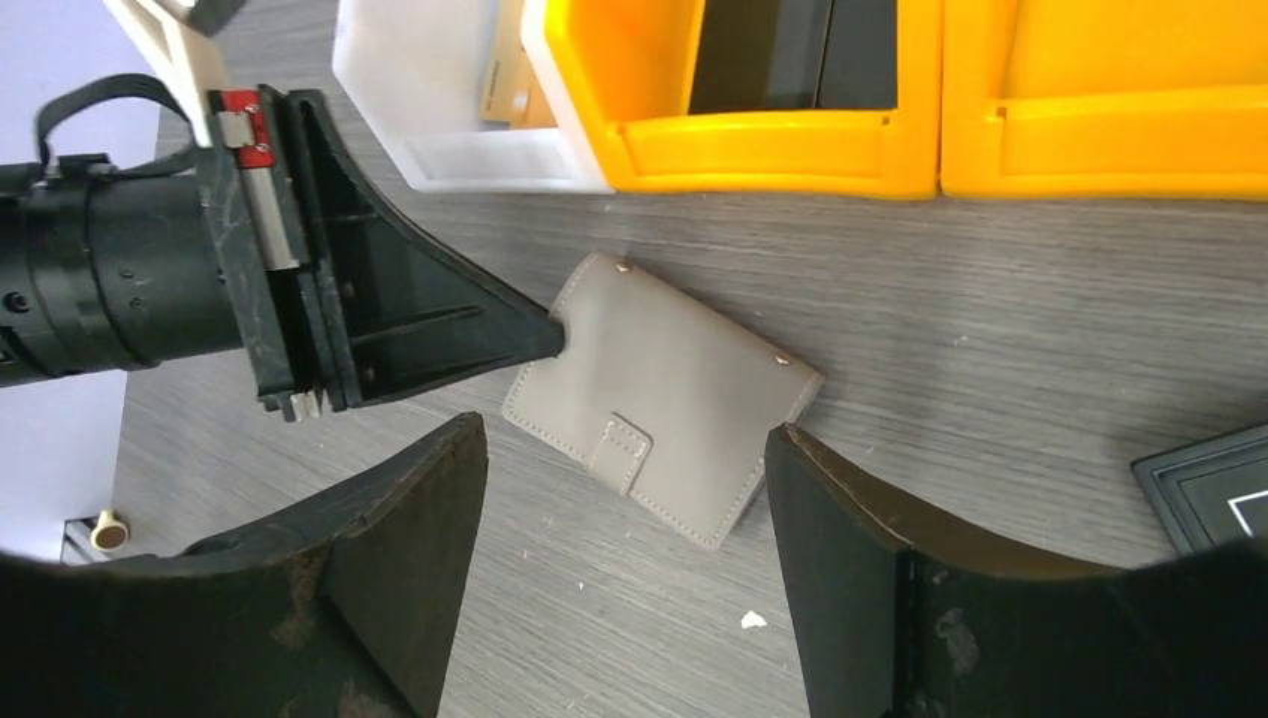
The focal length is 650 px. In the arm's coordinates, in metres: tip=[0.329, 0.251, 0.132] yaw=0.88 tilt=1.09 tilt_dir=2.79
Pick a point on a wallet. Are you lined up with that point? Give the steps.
Wallet: pixel (667, 389)
Where the gripper would land if lowered vertically: (793, 433)
Offset right in the picture ≈ -0.040 m
Offset up in the picture ≈ 0.017 m
Picture right, in the arm's axes = (cos(yaw), sin(yaw)) = (cos(0.88), sin(0.88)) = (0.637, 0.771)
Picture up, in the arm's axes = (-sin(yaw), cos(yaw)) = (-0.771, 0.637)
Move = offset right × picture right + offset up × picture up = -0.040 × (0.637, 0.771) + 0.017 × (-0.771, 0.637) = (-0.039, -0.020) m
Goal = tip + move = (0.329, 0.251) + (-0.039, -0.020) = (0.290, 0.231) m
Distance to move = √((-0.039)² + (-0.020)²) = 0.044 m
Lined up (within 0.02 m)? 0.044 ≥ 0.02, so no
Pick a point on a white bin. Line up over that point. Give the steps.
White bin: pixel (411, 44)
Where the gripper would land if lowered vertically: (793, 433)
Offset right in the picture ≈ -0.153 m
Offset up in the picture ≈ 0.177 m
Picture right, in the arm's axes = (cos(yaw), sin(yaw)) = (cos(0.88), sin(0.88)) = (0.637, 0.771)
Picture up, in the arm's axes = (-sin(yaw), cos(yaw)) = (-0.771, 0.637)
Move = offset right × picture right + offset up × picture up = -0.153 × (0.637, 0.771) + 0.177 × (-0.771, 0.637) = (-0.234, -0.005) m
Goal = tip + move = (0.329, 0.251) + (-0.234, -0.005) = (0.095, 0.246) m
Distance to move = √((-0.234)² + (-0.005)²) = 0.234 m
Lined up before the move (within 0.02 m)? 0.234 ≥ 0.02, so no
